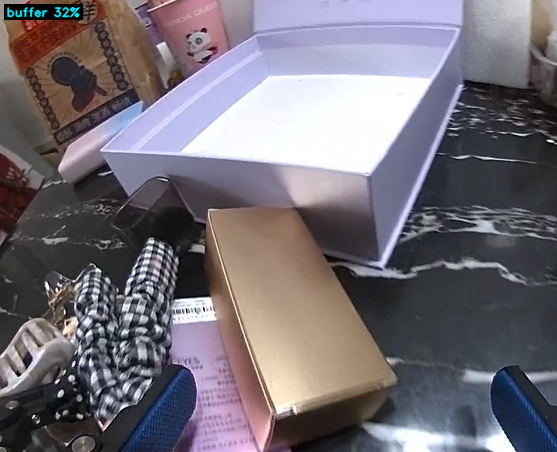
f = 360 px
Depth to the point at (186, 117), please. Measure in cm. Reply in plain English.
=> Depth: 33 centimetres.
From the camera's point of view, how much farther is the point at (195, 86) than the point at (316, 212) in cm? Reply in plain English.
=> 15 centimetres.
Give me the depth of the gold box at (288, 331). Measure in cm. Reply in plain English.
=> Approximately 12 centimetres.
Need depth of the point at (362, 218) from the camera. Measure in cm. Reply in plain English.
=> Approximately 16 centimetres.
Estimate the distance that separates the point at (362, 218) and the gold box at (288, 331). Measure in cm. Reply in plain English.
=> Roughly 7 centimetres in a straight line.
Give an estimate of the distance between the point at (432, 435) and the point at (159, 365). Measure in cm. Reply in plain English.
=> Somewhere around 11 centimetres.
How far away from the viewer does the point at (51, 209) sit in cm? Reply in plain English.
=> About 37 centimetres from the camera.
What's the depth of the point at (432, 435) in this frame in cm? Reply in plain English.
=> Close to 11 centimetres.
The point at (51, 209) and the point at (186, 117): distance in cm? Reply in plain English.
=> Around 20 centimetres.
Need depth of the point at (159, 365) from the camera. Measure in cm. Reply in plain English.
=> The point at (159, 365) sits about 12 centimetres away.
